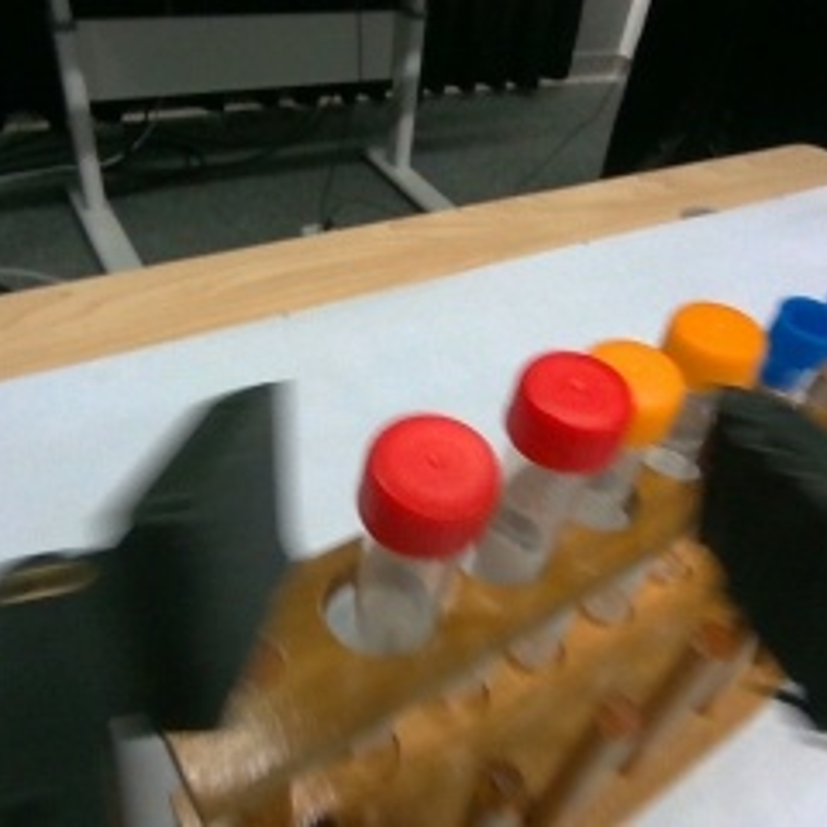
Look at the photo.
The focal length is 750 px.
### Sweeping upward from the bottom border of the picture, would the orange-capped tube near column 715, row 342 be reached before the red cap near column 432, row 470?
no

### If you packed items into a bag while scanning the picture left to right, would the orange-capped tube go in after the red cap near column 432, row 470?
yes

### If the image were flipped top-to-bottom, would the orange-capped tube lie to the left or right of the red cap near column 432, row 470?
right

